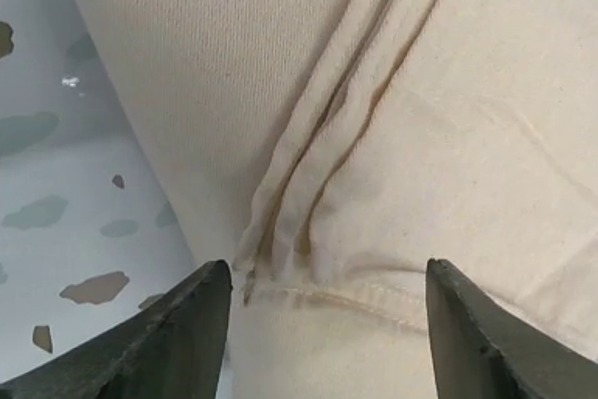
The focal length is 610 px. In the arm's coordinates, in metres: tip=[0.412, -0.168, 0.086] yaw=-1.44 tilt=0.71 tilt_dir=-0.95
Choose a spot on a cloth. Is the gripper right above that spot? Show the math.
Cloth: at (406, 28)
Going straight down, the gripper lands at: (296, 236)
Offset right in the picture ≈ 0.037 m
Offset up in the picture ≈ 0.049 m
Picture right, in the arm's axes = (cos(yaw), sin(yaw)) = (cos(-1.44), sin(-1.44)) = (0.130, -0.991)
Picture up, in the arm's axes = (-sin(yaw), cos(yaw)) = (0.991, 0.130)
Move = offset right · picture right + offset up · picture up = 0.037 · (0.130, -0.991) + 0.049 · (0.991, 0.130) = (0.053, -0.030) m
Target = tip + move = (0.412, -0.168) + (0.053, -0.030) = (0.465, -0.198) m
Length of the move = √(0.053² + (-0.030)²) = 0.061 m
Lined up (within 0.02 m)? 0.061 ≥ 0.02, so no
